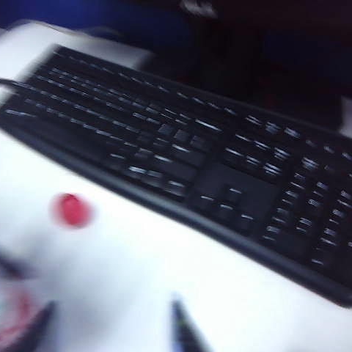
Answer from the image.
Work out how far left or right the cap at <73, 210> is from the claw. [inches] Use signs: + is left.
+2.5
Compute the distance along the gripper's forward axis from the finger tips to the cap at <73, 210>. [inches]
7.5
